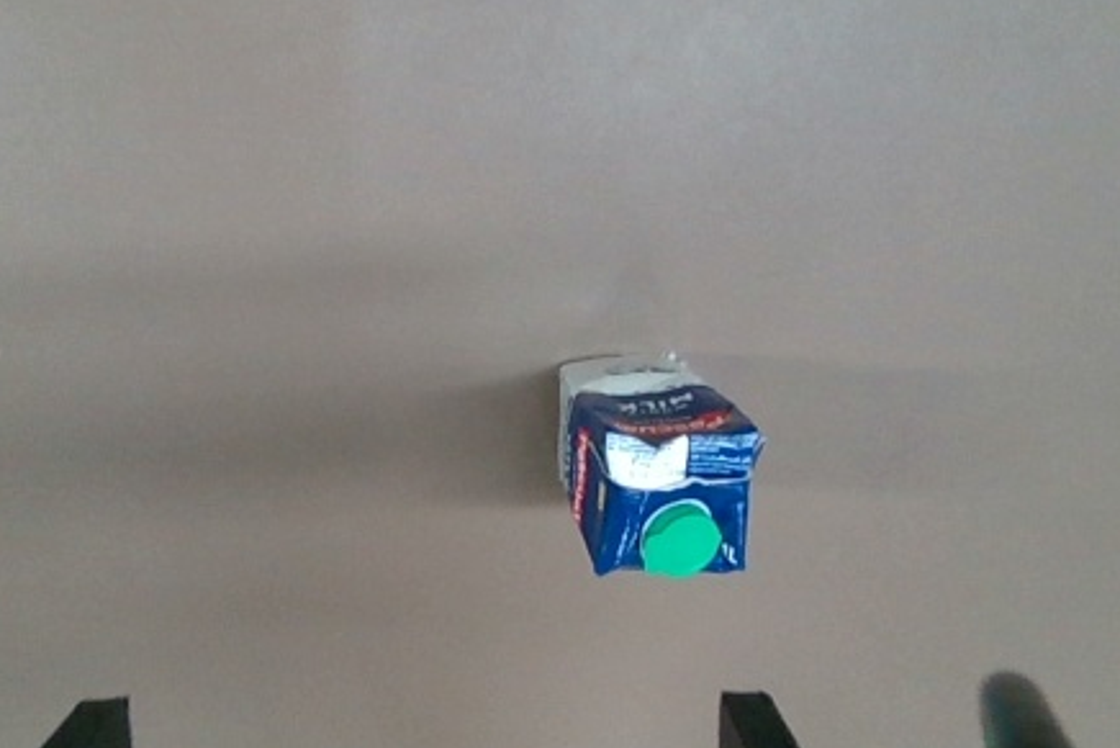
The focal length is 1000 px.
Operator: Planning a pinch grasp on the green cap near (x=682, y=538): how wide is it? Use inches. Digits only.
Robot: 1.3
